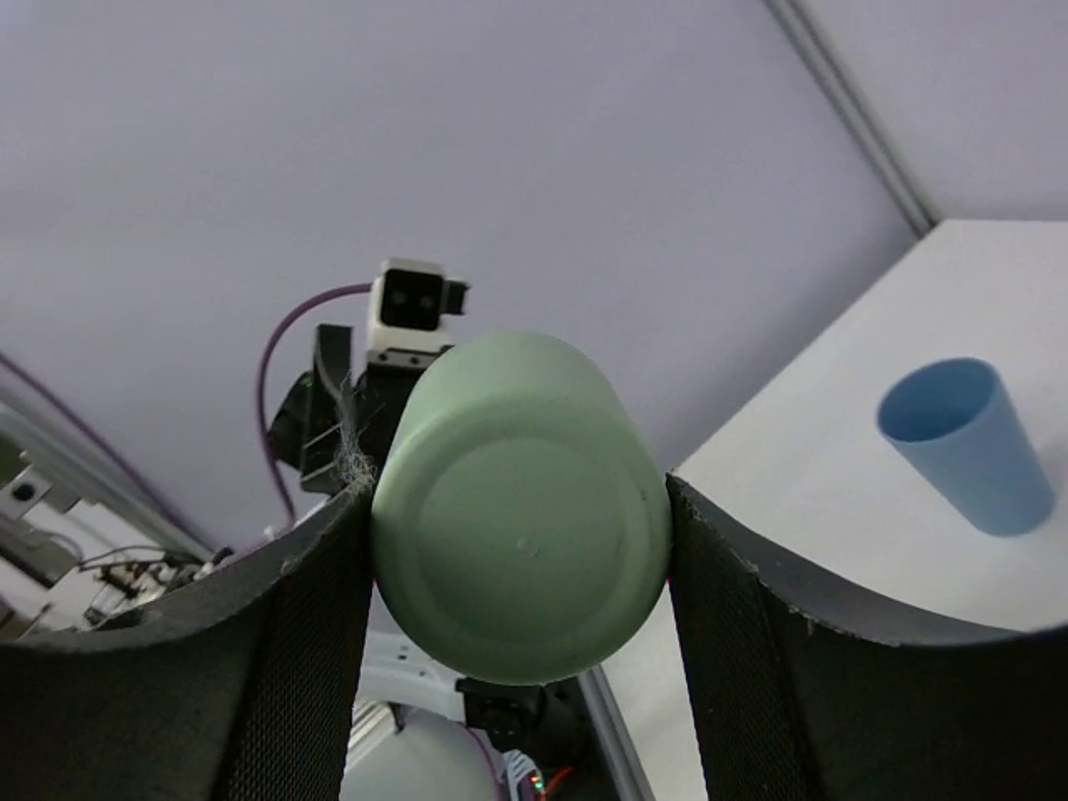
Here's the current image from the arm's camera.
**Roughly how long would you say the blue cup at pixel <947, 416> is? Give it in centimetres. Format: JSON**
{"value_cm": 14.2}

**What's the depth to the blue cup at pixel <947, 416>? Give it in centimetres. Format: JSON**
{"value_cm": 52.0}

